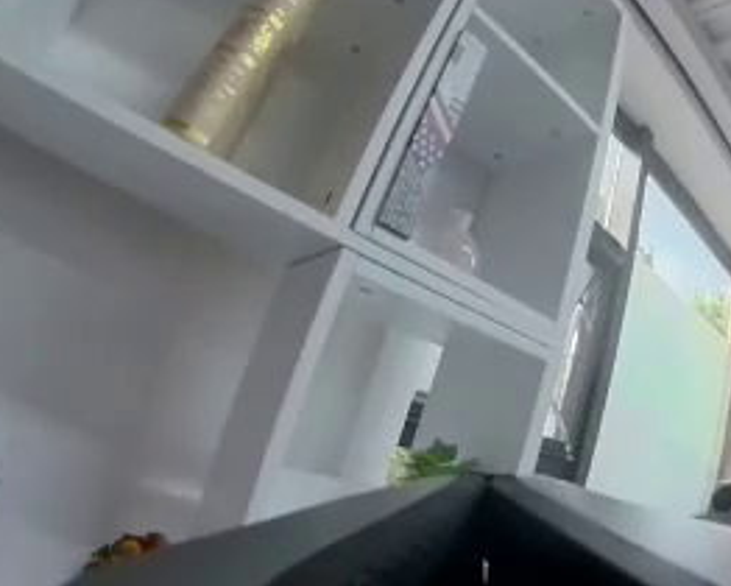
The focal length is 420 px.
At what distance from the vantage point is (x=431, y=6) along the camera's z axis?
0.422 m

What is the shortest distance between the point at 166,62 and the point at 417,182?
39.9 cm

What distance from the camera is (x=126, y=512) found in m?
0.534

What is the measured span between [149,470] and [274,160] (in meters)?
0.452

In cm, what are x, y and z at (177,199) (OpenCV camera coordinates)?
(-19.6, -9.4, 43.2)

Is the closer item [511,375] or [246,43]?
[246,43]

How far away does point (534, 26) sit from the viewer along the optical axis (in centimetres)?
68.2

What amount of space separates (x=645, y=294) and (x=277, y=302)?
1766 millimetres

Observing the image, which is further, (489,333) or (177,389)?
(177,389)

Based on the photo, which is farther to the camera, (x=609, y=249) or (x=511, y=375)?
(x=609, y=249)

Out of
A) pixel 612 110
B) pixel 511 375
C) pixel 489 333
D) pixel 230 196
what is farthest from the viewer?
pixel 612 110

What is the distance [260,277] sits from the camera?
2.008 feet

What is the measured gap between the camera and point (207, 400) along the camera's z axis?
1.918 ft

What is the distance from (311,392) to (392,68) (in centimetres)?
47.7

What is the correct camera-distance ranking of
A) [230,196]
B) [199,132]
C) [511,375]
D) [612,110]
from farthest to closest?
[612,110], [511,375], [230,196], [199,132]

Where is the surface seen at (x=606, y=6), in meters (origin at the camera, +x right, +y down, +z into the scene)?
(0.401, -0.515, 0.569)

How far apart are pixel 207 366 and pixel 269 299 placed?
4.90 inches

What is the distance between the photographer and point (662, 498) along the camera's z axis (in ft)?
5.577

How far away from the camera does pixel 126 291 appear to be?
552mm

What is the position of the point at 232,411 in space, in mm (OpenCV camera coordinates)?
(-149, 130, 471)

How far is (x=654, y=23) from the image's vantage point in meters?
1.177

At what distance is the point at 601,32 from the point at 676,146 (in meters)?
1.474

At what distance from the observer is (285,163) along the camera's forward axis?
22.88 inches
